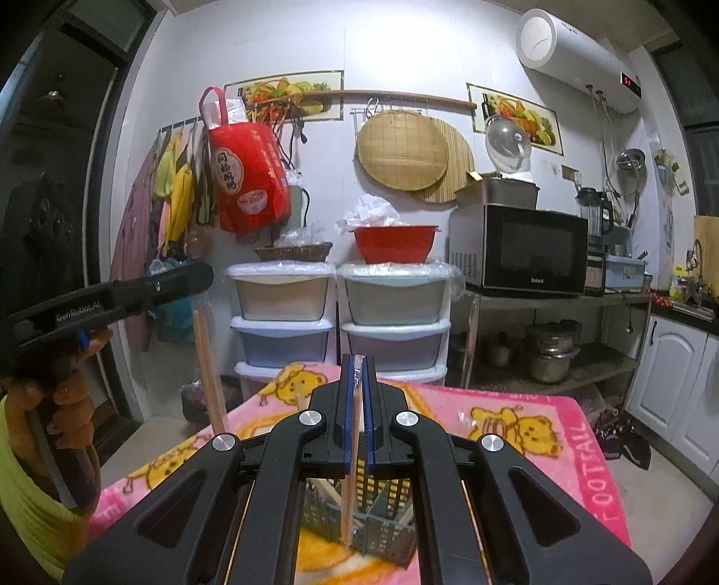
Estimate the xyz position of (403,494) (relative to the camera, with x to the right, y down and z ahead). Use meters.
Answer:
(0.057, 0.242, 0.269)

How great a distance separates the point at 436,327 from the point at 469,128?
928 mm

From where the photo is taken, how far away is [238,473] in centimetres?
5.8

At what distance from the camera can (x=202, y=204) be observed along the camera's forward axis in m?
1.03

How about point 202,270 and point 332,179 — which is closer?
point 202,270

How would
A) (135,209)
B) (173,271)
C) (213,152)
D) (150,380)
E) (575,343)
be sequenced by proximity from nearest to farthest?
1. (173,271)
2. (213,152)
3. (575,343)
4. (135,209)
5. (150,380)

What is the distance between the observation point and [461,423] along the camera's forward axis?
1.678 ft

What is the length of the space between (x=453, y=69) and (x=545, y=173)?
2.296 ft

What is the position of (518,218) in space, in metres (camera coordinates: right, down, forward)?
(0.493, -0.234, 0.716)

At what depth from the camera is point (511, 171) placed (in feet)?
3.35

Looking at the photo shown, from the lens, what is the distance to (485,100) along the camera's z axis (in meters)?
0.99

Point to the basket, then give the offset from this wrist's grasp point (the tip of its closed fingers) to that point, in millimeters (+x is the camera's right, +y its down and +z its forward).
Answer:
(382, 531), offset (26, 211, 80)

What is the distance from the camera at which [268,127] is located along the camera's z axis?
90.4 cm

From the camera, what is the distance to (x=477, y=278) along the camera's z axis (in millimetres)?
820

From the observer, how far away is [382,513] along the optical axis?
0.26 m

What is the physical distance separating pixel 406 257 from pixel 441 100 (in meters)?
0.81

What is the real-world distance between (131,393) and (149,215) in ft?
3.19
